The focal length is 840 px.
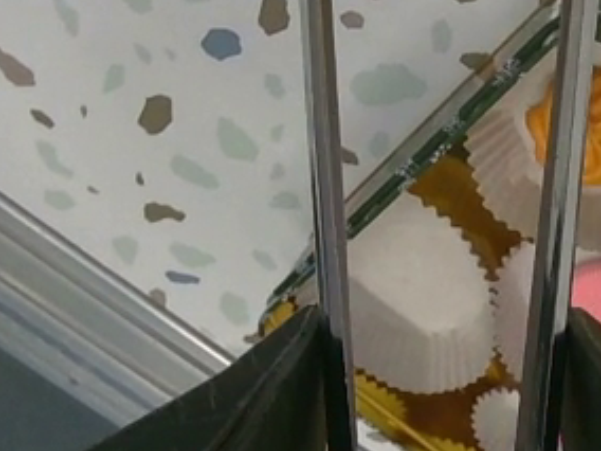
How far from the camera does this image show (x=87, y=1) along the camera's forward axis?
0.322 meters

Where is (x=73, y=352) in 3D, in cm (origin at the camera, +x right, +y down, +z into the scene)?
(-11.0, 6.3, 43.7)

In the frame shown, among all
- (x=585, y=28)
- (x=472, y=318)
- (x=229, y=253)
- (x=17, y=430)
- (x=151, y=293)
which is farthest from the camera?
(x=17, y=430)

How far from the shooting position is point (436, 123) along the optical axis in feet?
0.871

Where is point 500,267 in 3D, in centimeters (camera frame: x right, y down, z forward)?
(7.0, 1.5, 28.8)

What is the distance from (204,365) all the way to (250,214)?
94 mm

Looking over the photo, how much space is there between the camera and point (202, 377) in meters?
0.418

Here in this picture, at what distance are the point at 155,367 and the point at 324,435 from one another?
0.981 feet

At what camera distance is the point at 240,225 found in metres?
0.356

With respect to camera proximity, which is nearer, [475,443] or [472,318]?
[472,318]

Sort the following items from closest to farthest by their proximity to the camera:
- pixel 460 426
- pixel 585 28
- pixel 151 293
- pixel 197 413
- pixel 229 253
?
pixel 197 413, pixel 585 28, pixel 460 426, pixel 229 253, pixel 151 293

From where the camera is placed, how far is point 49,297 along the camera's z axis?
421mm

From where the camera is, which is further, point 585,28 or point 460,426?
point 460,426

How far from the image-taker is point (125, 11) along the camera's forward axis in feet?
1.043

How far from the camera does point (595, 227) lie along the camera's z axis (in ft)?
0.884

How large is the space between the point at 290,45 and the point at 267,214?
0.076m

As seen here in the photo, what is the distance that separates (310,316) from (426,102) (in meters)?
0.172

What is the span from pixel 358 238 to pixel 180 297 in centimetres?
10.2

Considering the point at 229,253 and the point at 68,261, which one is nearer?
the point at 229,253

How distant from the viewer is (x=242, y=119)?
1.067 ft

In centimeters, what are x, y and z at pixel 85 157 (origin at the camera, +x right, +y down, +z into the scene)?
(-8.7, -2.8, 36.6)

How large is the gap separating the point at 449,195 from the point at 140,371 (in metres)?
0.210

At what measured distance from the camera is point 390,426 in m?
0.330
